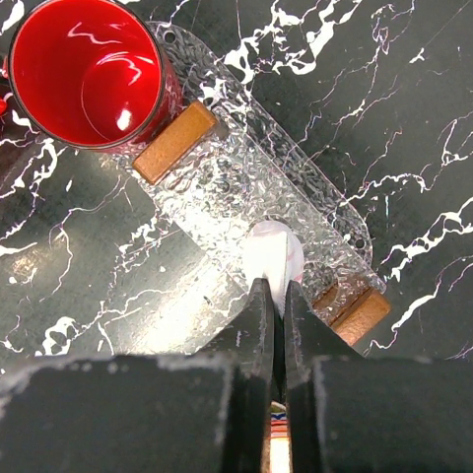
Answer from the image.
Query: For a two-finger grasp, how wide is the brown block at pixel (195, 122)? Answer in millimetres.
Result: 19
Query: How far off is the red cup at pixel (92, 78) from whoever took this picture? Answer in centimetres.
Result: 29.2
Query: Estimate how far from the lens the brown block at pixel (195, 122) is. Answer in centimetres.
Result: 23.8
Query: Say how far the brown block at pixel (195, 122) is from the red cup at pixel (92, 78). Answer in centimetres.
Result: 11.8
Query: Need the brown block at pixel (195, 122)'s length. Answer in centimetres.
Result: 5.8
